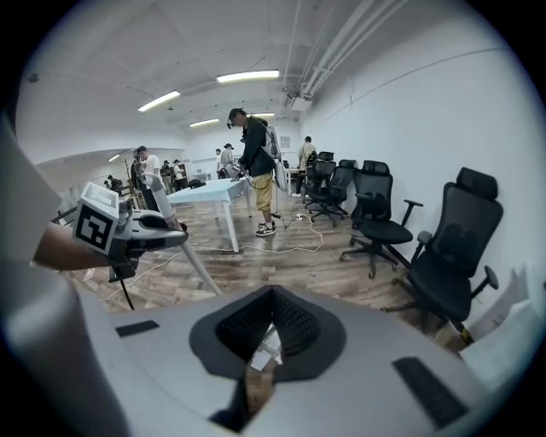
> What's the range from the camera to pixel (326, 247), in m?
I'd estimate 1.518 m.
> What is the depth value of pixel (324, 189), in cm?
It's roughly 241.7 cm from the lens.
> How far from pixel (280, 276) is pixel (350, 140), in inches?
Looks like 100.6 in.
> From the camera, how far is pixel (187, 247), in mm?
Estimated at 239 mm.
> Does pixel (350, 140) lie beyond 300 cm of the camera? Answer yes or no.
No.
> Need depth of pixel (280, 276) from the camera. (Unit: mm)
The depth is 1175 mm.
